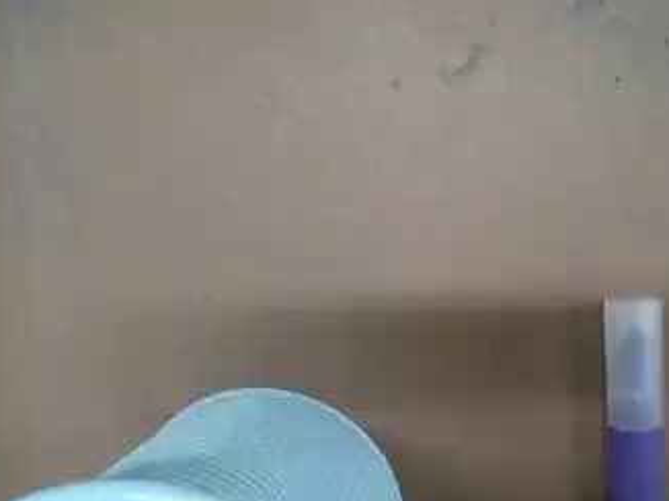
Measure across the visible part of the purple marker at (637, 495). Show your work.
Physical span: about 1.6 cm
Opposite edges: (605, 496), (665, 495)
Span in the image = sqrt((665 - 605)^2 + (496 - 495)^2) = 60 px
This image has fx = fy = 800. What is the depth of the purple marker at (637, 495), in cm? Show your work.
Distance = focal length * physical span / span in the image = 800 * 1.6 / 60 = 21.3 cm
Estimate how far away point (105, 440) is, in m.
0.23
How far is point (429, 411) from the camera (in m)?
0.23
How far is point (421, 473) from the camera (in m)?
0.23
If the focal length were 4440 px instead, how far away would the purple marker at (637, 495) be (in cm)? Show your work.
Distance = focal length * physical span / span in the image = 4440 * 1.6 / 60 = 118.4 cm
